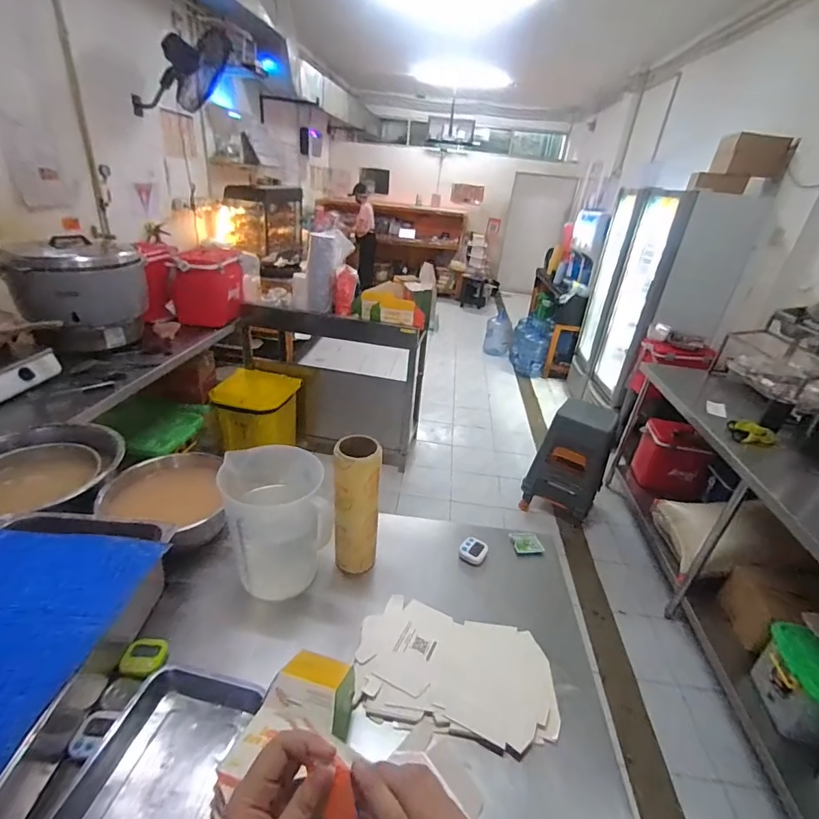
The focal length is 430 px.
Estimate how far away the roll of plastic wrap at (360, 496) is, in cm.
91.1
